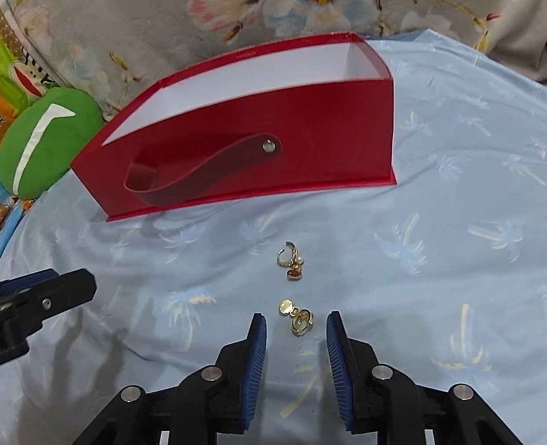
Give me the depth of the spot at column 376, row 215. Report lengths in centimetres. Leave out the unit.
19.3
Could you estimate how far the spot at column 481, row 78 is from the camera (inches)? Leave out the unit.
12.4
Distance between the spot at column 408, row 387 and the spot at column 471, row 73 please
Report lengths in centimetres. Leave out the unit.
50.5
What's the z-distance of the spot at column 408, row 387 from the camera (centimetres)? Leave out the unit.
6.1
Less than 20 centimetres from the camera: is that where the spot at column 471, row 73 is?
No
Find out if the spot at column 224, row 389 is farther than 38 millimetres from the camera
Yes
